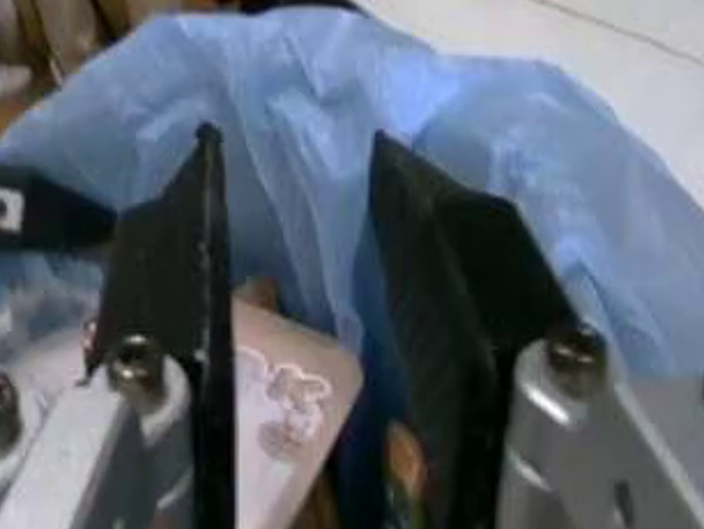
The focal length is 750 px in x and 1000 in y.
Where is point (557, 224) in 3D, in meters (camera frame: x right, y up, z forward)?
(0.039, 0.006, 0.153)

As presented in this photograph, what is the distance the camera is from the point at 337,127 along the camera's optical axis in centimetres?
20.9

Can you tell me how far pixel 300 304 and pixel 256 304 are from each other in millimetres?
14

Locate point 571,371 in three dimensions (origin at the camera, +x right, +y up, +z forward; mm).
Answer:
(25, -9, 94)

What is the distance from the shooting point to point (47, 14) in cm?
174.7

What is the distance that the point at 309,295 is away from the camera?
233mm

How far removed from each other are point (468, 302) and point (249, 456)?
4.05 inches

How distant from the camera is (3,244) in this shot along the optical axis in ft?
0.770

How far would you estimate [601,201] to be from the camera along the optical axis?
159mm

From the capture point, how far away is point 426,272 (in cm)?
11.8

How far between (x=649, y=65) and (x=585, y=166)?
10.62 inches

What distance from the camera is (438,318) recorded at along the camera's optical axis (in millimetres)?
112

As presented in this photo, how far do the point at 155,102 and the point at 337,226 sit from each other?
7.1cm

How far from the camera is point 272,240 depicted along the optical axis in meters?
0.236

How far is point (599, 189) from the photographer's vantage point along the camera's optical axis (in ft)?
0.526

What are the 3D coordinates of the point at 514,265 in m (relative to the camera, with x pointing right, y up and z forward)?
(0.022, 0.000, 0.112)
